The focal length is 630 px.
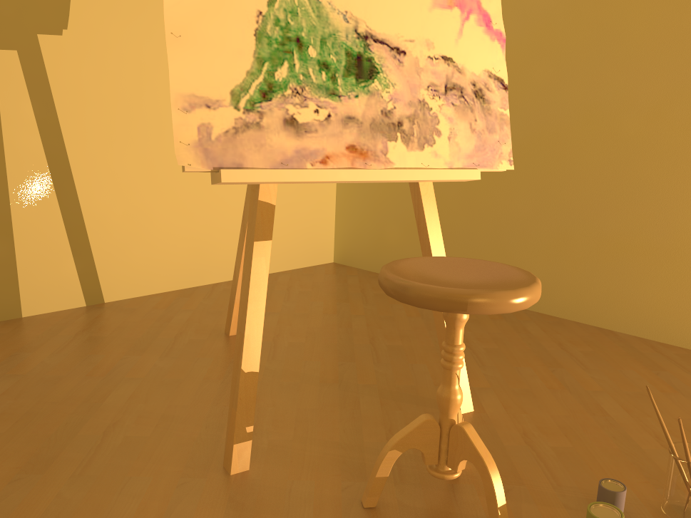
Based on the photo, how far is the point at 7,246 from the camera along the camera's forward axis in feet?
8.52

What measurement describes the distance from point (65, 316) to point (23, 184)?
581mm

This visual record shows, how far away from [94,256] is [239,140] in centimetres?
166

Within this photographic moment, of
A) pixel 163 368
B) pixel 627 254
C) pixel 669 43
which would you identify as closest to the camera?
pixel 163 368

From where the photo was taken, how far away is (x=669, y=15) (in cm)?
252

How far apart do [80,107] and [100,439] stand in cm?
160

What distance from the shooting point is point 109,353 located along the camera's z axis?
232cm

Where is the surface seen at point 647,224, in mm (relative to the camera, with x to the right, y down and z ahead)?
(1279, -148, 2675)

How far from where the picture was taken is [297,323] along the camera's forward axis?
275 cm

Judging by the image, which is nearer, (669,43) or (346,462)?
(346,462)

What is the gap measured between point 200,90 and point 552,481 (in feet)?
4.19

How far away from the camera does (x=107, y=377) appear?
211 centimetres

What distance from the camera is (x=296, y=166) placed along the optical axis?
1559mm

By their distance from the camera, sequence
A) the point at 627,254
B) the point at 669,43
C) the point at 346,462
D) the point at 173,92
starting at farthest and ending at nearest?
the point at 627,254 → the point at 669,43 → the point at 346,462 → the point at 173,92

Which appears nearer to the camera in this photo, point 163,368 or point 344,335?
point 163,368

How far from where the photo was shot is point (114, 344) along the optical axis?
2412mm

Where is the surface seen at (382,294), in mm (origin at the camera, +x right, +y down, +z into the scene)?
(193, 185, 3288)

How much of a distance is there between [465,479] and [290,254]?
2326 millimetres

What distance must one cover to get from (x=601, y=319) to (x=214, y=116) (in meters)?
2.12

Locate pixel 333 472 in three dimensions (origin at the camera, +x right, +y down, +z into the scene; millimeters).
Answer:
(-30, 534, 1585)

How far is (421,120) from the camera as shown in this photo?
177 cm

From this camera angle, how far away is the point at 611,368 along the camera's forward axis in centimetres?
237

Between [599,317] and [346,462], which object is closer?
[346,462]
